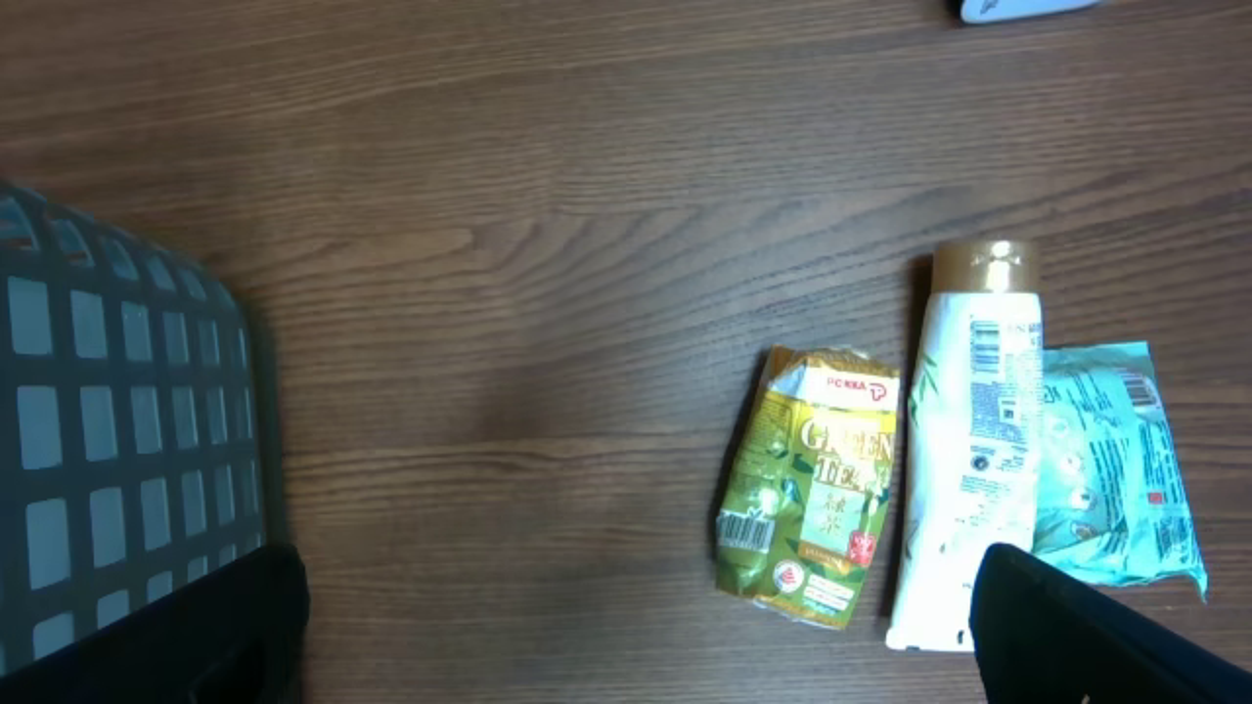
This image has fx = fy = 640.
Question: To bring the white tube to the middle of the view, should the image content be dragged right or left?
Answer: left

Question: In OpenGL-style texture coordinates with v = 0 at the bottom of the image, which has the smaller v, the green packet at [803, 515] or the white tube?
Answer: the green packet

